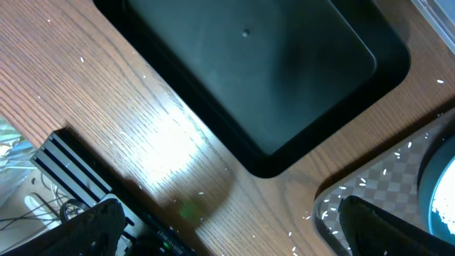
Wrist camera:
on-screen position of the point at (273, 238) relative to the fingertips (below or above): below
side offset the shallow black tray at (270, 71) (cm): right by 4.6
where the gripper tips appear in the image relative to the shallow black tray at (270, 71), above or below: below
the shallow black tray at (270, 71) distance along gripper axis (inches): 7.4
